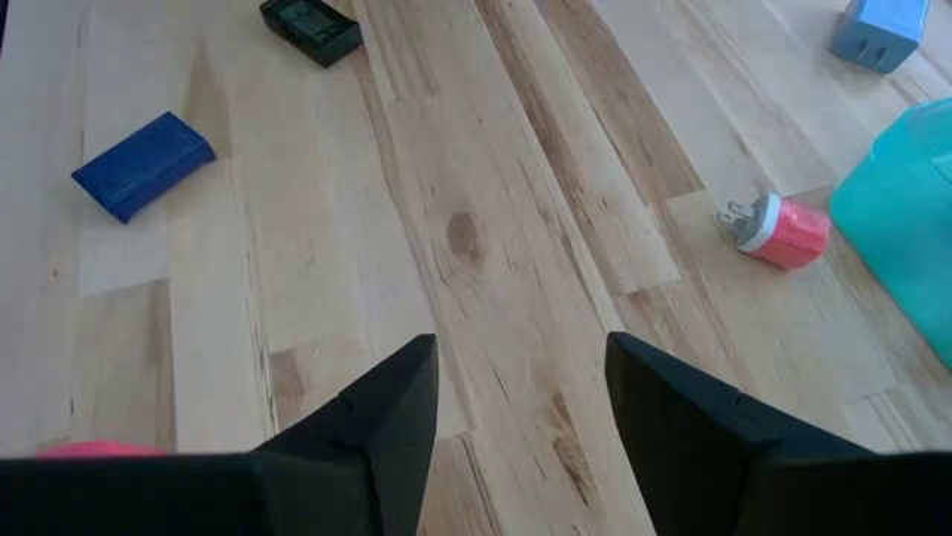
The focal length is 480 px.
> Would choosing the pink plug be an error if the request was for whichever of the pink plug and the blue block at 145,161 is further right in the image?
no
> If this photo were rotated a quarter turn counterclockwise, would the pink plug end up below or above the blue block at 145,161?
above
